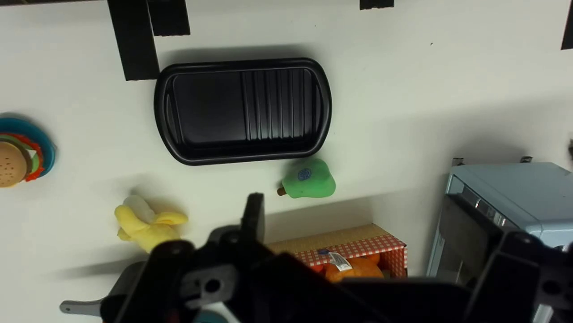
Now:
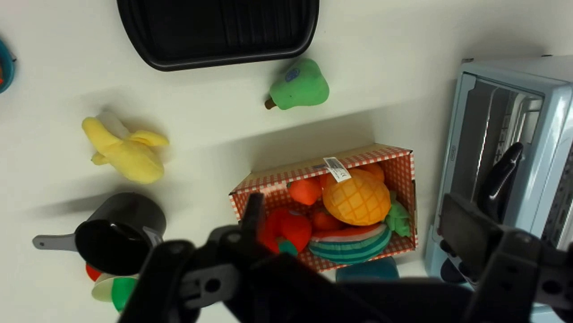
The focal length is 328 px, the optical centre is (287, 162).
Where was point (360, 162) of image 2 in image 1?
[360, 253]
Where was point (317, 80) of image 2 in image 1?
[326, 181]
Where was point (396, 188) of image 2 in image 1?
[390, 268]
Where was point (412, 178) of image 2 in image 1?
[405, 266]
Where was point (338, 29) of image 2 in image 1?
[346, 132]
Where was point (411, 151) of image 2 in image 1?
[405, 245]
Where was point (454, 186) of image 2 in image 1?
[441, 267]
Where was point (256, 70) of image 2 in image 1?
[271, 163]
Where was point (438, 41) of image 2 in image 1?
[433, 143]
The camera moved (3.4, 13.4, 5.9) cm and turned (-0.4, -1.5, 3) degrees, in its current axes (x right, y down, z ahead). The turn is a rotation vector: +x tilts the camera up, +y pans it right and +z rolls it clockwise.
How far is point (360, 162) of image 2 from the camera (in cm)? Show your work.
Same point in image 1: (360, 253)
Lens distortion: small
Corrected for the turn = (360, 253) rotated by (0.4, 1.5, -3) degrees = (374, 247)
Disparity in y = 247 - 162 = 85 px
Pixels from centre = 247 - 162 = 85 px
Depth = (focal length · move down - pixels from centre · move ahead) / disparity = (328 · 13.4 - 85 · 5.9) / 85 = (4395.2 - 501.5) / 85 = 3893.7 / 85 = 45.8 cm
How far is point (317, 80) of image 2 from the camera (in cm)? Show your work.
Same point in image 1: (326, 181)
Lens distortion: small
Corrected for the turn = (326, 181) rotated by (0.4, 1.5, -3) degrees = (336, 176)
Disparity in y = 176 - 80 = 96 px
Pixels from centre = 176 - 162 = 14 px
Depth = (focal length · move down - pixels from centre · move ahead) / disparity = (328 · 13.4 - 14 · 5.9) / 96 = (4395.2 - 82.6) / 96 = 4312.6 / 96 = 44.9 cm
